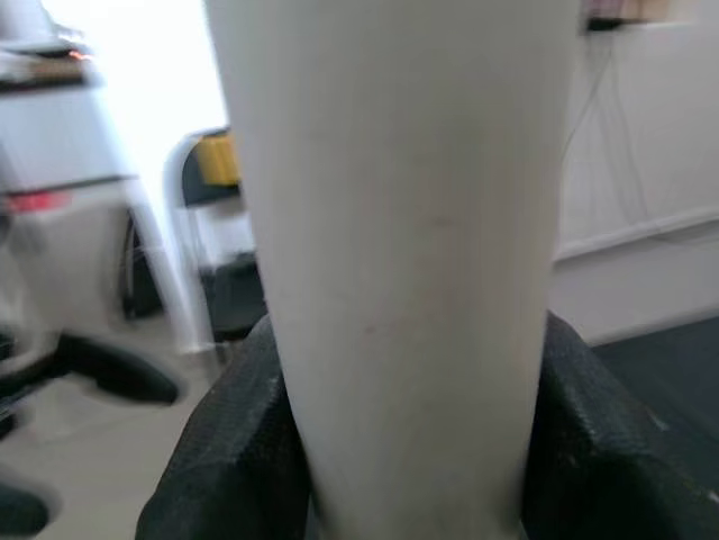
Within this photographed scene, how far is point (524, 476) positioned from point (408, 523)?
0.018m

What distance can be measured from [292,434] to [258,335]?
1.8 cm

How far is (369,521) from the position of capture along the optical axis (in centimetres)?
6.5

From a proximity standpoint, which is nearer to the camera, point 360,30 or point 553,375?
point 360,30

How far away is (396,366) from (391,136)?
1.02 inches

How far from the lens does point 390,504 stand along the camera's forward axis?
0.062m

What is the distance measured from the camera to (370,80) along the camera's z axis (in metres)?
0.046

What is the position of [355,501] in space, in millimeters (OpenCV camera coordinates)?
(-1, 33, 63)

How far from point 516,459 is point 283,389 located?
34 mm

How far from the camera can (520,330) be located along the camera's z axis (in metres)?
0.055

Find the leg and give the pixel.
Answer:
(404, 226)

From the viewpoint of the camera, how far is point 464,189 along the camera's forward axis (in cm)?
5.1

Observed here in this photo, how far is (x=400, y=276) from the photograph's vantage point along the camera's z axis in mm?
52

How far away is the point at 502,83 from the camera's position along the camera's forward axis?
0.155 feet

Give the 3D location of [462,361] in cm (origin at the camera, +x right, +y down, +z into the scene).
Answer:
(1.2, 1.1, 5.3)

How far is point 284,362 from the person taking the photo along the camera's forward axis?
2.38 inches
